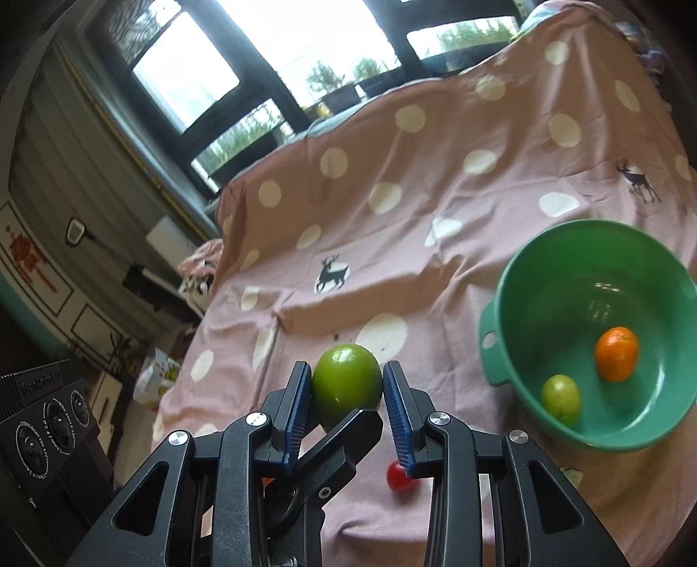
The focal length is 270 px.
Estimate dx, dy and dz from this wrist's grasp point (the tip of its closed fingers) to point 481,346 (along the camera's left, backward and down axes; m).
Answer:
(-0.097, -0.048, -0.003)

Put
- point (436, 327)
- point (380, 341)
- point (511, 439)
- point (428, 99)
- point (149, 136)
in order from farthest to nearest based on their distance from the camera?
point (149, 136) → point (428, 99) → point (380, 341) → point (436, 327) → point (511, 439)

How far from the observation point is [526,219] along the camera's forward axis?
311mm

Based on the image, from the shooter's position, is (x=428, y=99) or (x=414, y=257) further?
(x=428, y=99)

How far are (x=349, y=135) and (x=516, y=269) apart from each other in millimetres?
495

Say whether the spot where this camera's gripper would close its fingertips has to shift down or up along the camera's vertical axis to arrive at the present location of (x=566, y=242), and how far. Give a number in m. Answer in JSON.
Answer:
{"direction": "up", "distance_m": 0.091}

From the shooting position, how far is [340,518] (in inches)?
6.98

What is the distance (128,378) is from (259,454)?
233.7 cm

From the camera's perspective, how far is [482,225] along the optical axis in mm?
345

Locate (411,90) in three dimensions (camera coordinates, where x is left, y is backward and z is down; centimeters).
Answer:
(-14.2, -45.4, -46.5)

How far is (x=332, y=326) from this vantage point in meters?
0.376

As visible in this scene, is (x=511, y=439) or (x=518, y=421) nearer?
(x=511, y=439)

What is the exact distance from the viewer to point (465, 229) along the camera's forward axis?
0.343m

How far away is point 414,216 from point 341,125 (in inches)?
11.83

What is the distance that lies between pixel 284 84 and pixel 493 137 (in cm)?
98.2

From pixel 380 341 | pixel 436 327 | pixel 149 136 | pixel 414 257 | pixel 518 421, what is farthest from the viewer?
pixel 149 136

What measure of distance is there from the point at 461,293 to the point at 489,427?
145 mm

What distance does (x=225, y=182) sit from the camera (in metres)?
1.294

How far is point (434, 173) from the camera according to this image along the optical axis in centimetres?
45.2

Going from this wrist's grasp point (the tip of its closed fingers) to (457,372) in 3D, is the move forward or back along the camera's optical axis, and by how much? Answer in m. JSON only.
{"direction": "forward", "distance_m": 0.103}

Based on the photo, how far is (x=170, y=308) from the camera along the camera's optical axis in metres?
1.271

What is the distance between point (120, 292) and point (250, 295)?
5.819 feet

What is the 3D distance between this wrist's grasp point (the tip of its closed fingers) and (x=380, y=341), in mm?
198

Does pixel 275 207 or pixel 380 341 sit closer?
pixel 380 341

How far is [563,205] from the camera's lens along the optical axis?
28.5cm

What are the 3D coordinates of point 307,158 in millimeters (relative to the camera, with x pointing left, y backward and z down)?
(94, -567, -332)

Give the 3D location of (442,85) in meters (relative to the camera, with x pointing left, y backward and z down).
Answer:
(-0.210, -0.428, -0.474)
